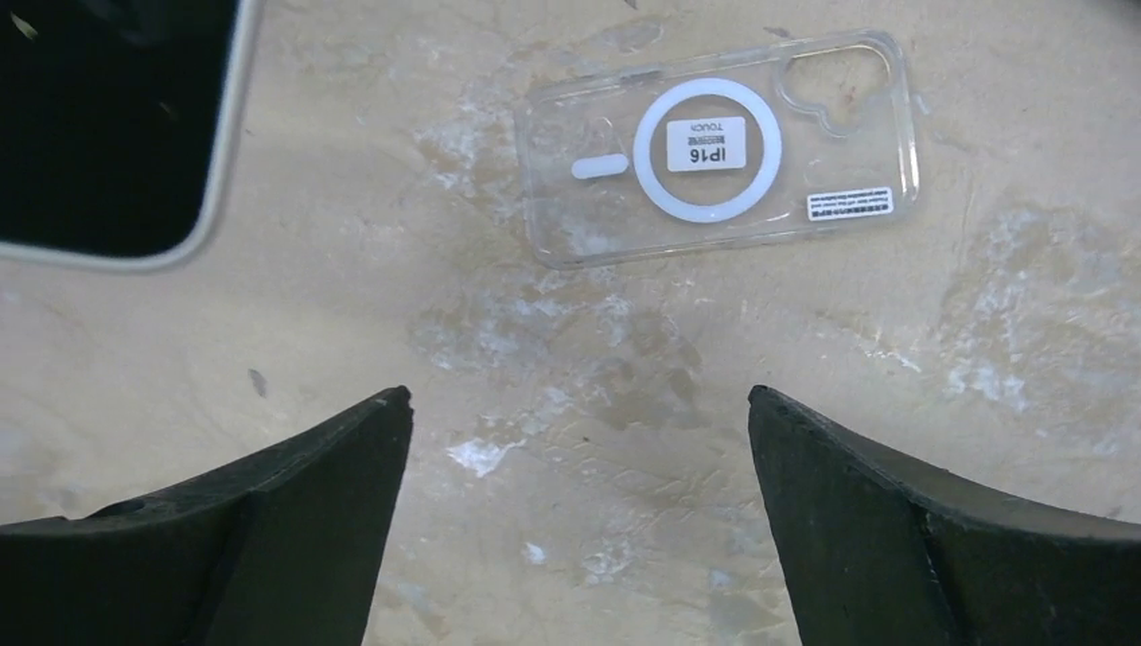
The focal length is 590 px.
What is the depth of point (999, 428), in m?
0.22
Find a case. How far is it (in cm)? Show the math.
Pixel: (829, 167)
Edge pixels: (522, 180), (911, 122)
Size in the image = sqrt((911 - 522)**2 + (180 - 122)**2) = 393 px
Real size ~ 15.5 cm
Depth = focal length * real size / size in the image = 590 * 15.5 / 393 = 23.3 cm
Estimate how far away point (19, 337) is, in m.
0.29
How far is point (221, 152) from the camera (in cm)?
27.4
